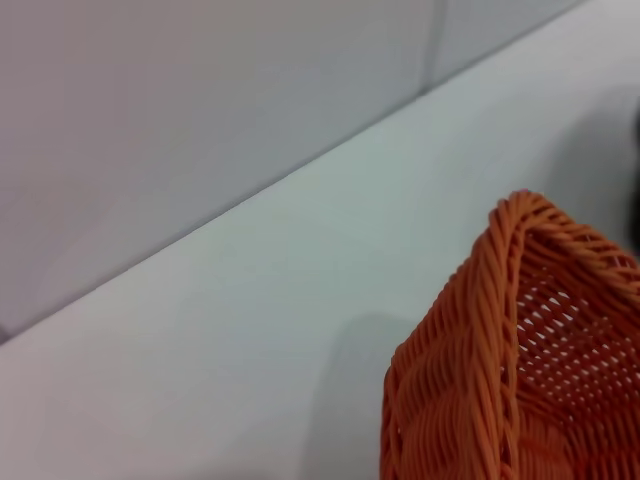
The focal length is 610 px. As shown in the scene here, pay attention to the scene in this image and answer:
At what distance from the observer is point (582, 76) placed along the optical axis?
581mm

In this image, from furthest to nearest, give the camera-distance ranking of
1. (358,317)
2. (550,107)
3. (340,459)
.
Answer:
1. (550,107)
2. (358,317)
3. (340,459)

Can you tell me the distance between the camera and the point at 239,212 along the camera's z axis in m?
0.473

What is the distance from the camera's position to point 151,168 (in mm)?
388

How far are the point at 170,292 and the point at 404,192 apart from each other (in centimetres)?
19.8

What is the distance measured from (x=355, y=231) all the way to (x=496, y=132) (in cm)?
17.0

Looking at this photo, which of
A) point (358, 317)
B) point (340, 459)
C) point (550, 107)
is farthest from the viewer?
point (550, 107)

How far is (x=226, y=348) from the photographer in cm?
40.3

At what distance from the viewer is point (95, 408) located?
379 mm

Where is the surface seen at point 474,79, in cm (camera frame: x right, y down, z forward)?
(15.1, -15.3, 57.5)

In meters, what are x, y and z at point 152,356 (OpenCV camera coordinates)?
(-0.105, 0.075, 0.400)

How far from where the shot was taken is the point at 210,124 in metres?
0.398

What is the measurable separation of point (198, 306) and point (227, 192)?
0.091 m

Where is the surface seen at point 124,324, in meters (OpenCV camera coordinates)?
(-0.128, 0.056, 0.415)

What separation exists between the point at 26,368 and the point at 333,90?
288mm

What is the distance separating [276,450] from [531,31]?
496 millimetres

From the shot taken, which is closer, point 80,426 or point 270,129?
point 80,426

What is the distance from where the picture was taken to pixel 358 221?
470 millimetres

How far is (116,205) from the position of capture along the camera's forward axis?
1.277ft

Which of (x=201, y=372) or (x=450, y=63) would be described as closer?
(x=201, y=372)

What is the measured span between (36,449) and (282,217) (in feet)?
0.743

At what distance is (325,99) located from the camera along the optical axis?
1.521 feet

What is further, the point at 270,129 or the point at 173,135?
the point at 270,129
